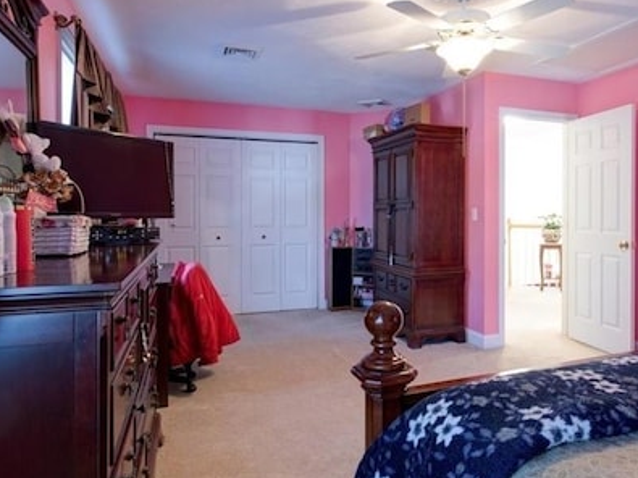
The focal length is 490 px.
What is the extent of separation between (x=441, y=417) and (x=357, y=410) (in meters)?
2.07

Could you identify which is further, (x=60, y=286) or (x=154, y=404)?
(x=154, y=404)

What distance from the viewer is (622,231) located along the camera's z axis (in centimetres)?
372

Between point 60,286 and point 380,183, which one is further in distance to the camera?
point 380,183

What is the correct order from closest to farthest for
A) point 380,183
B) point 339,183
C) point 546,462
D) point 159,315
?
point 546,462 < point 159,315 < point 380,183 < point 339,183

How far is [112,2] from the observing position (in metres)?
2.93

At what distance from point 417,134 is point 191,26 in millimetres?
2062

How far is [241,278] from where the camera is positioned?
5886 millimetres

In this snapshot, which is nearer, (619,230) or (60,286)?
(60,286)

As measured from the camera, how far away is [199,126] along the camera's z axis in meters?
5.62

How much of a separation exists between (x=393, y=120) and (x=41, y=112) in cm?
341

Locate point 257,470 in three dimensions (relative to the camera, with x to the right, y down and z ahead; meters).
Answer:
(-0.27, 1.07, 2.37)

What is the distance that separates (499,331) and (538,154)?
4.71m

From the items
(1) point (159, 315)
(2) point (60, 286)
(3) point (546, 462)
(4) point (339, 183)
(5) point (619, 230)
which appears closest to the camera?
(3) point (546, 462)

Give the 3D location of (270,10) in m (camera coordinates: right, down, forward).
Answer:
(-0.28, -1.38, 2.95)

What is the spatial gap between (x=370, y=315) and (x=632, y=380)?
25.1 inches

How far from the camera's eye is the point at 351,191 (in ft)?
20.4

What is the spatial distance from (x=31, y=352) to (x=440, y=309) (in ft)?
12.6

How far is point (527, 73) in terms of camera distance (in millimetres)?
4079

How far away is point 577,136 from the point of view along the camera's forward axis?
13.7 feet

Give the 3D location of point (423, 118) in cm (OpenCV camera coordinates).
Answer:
(109, -124, 490)

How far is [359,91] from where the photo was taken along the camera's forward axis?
4920 millimetres

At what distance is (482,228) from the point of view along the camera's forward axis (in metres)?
4.23
